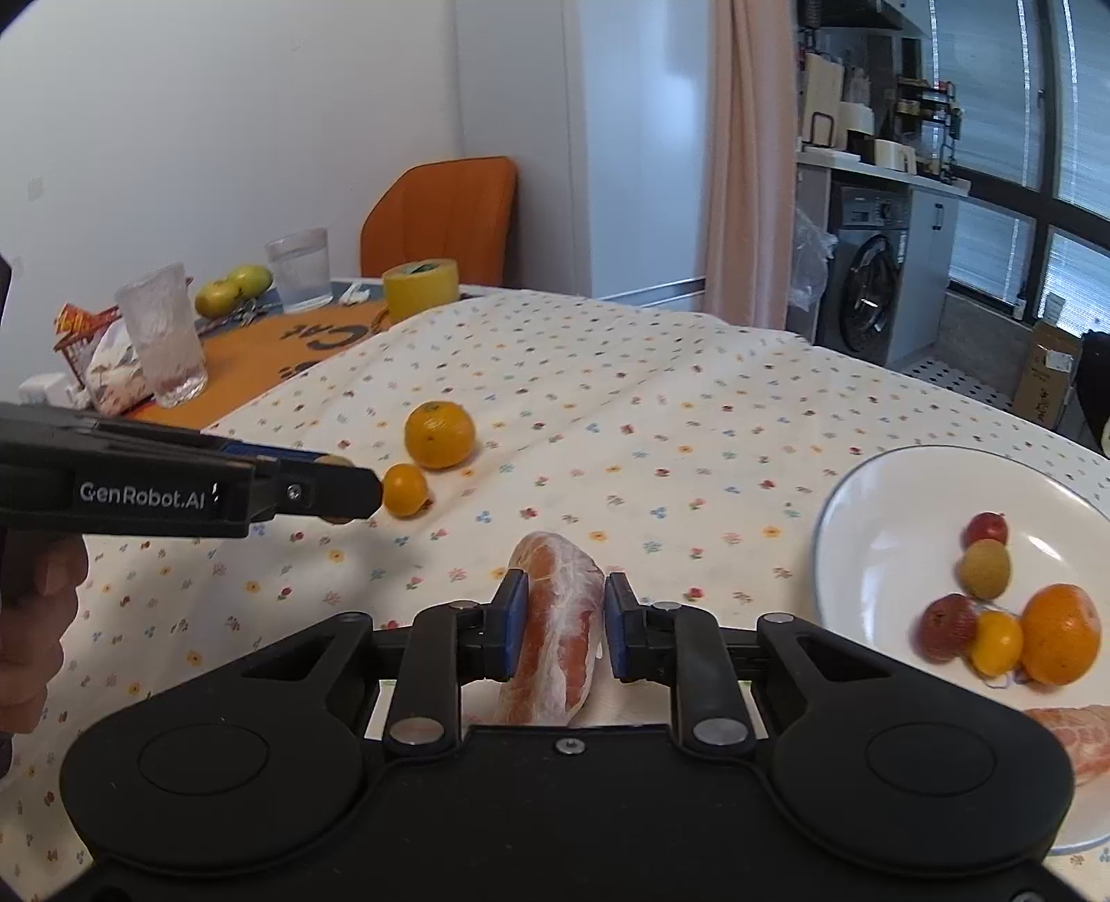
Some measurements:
Edge to edge, how wide is the small orange at <437, 430>?
[1] 1.9 cm
[2] 3.9 cm
[3] 2.7 cm
[2]
Could you work out the distance between the small orange at <437, 430> and the white plate at <888, 549>?
[1] 2.9 cm
[2] 23.0 cm
[3] 11.5 cm
[4] 5.8 cm
[2]
Ranking the white plate at <888, 549> and the small orange at <437, 430> by distance from the camera, which comes out farther?
[1] the small orange
[2] the white plate
[1]
